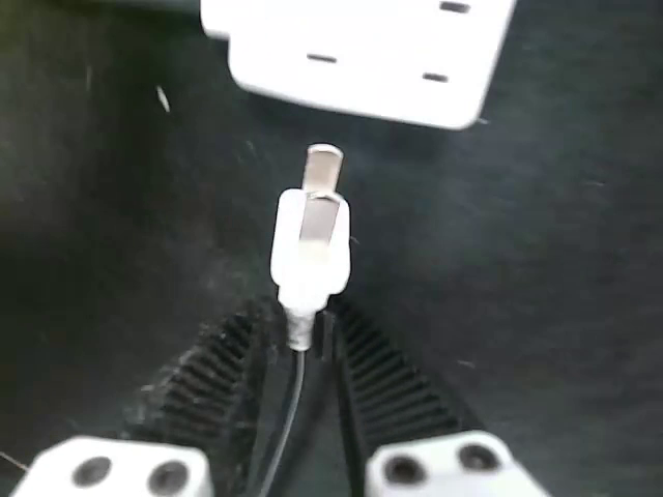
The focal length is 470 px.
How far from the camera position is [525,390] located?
0.151m

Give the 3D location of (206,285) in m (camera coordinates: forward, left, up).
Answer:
(0.138, 0.035, -0.013)

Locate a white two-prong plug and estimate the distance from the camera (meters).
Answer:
(312, 243), 0.104 meters

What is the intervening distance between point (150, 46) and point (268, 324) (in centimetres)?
7.1

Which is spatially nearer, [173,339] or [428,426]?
[428,426]

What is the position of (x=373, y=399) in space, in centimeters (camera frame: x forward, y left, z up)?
(9.1, -0.9, -3.0)

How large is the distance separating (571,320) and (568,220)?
33 millimetres

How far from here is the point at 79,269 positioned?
13.8cm

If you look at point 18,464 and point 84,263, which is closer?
point 84,263

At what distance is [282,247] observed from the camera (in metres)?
0.106

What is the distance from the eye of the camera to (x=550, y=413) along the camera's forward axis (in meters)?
0.155

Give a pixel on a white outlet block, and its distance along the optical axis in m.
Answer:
[357, 53], 0.095 m

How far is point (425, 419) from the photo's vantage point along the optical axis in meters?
0.086

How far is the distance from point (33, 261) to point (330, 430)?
108 millimetres

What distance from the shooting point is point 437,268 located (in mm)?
133

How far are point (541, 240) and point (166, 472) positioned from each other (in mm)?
105

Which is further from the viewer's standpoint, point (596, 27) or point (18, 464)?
point (18, 464)

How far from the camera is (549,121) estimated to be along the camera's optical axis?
0.370ft

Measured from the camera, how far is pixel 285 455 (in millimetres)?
170
